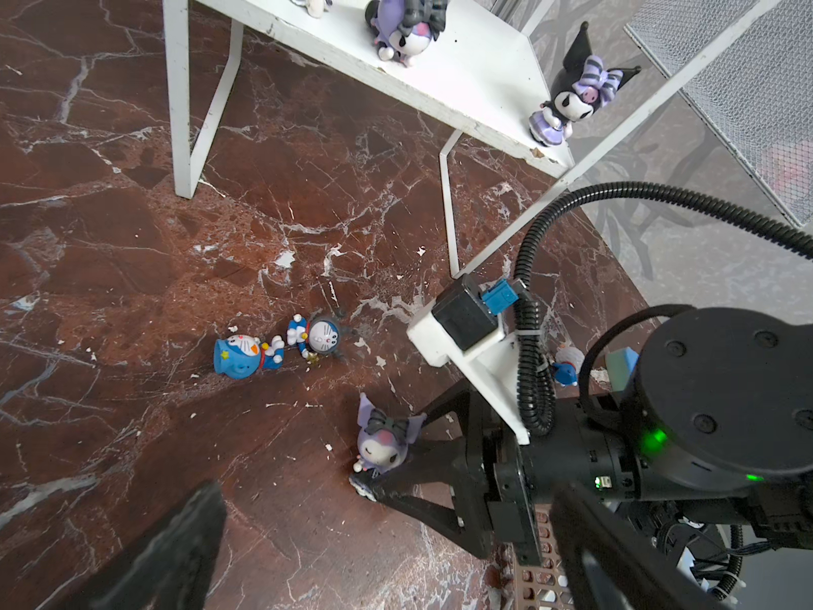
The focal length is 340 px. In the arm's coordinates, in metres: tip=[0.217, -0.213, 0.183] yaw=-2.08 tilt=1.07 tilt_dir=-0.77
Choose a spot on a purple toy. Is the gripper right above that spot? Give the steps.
Purple toy: at (387, 435)
Spot straight below the gripper: (271, 515)
Offset right in the image ≈ 0.072 m
Offset up in the image ≈ 0.048 m
Image right, in the arm's axes = (cos(yaw), sin(yaw)) = (cos(-2.08), sin(-2.08)) = (-0.487, -0.873)
Image up, in the arm's axes = (-sin(yaw), cos(yaw)) = (0.873, -0.487)
Move = offset right * image right + offset up * image up = 0.072 * (-0.487, -0.873) + 0.048 * (0.873, -0.487) = (0.007, -0.086) m
Target = tip + move = (0.217, -0.213) + (0.007, -0.086) = (0.224, -0.299) m
Length of the move = sqrt(0.007^2 + (-0.086)^2) = 0.086 m
Lined up (within 0.02 m)? 0.086 >= 0.02, so no
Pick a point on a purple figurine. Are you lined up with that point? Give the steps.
Purple figurine: at (587, 85)
Spot straight below the gripper: (271, 515)
Offset right in the image ≈ 0.129 m
Offset up in the image ≈ 0.225 m
Image right, in the arm's axes = (cos(yaw), sin(yaw)) = (cos(-2.08), sin(-2.08)) = (-0.487, -0.873)
Image up, in the arm's axes = (-sin(yaw), cos(yaw)) = (0.873, -0.487)
Move = offset right * image right + offset up * image up = 0.129 * (-0.487, -0.873) + 0.225 * (0.873, -0.487) = (0.134, -0.222) m
Target = tip + move = (0.217, -0.213) + (0.134, -0.222) = (0.351, -0.435) m
Length of the move = sqrt(0.134^2 + (-0.222)^2) = 0.259 m
Lined up (within 0.02 m)? 0.259 >= 0.02, so no
